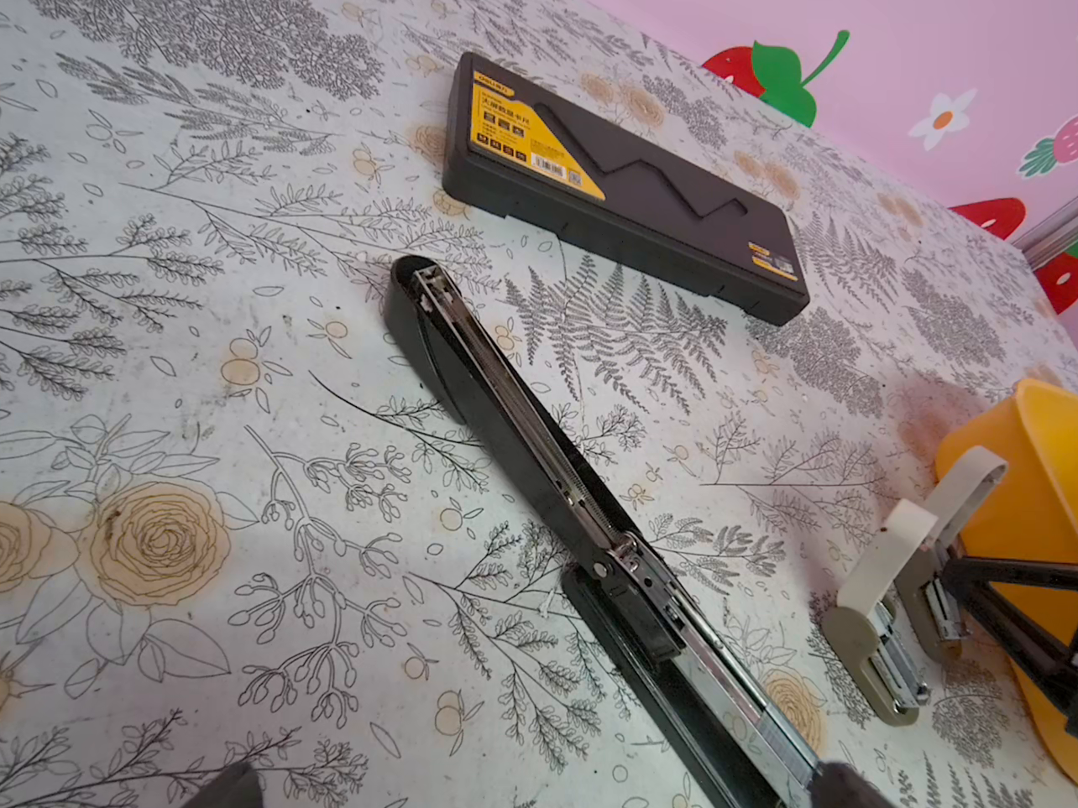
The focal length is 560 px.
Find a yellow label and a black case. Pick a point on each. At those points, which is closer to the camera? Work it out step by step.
Yellow label: at (511, 133), depth ≈ 30.3 cm
Black case: at (679, 224), depth ≈ 34.5 cm
Compare the depths: 30.3 < 34.5
Closer: yellow label
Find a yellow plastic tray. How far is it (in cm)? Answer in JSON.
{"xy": [1077, 448], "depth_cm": 43.5}
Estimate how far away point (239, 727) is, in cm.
16.8
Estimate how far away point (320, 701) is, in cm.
18.0
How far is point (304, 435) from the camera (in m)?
0.214
